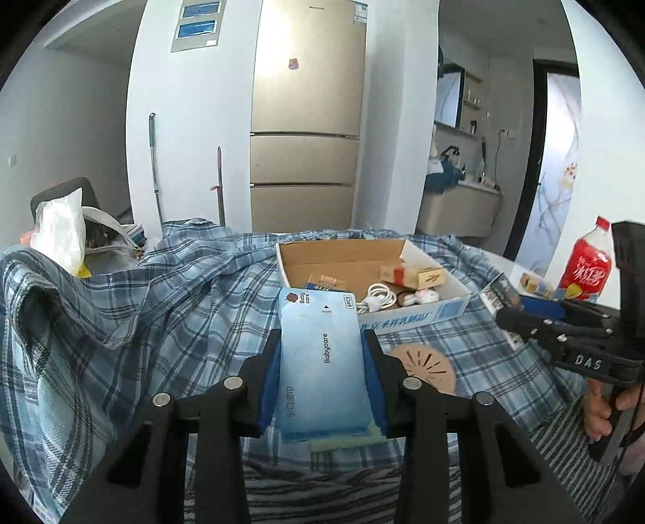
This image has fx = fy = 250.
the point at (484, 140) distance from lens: 1.70m
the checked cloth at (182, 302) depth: 0.27m
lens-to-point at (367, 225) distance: 1.70m
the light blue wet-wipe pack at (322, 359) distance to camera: 0.10m
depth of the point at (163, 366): 0.19m
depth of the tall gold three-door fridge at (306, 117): 0.98m
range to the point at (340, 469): 0.14m
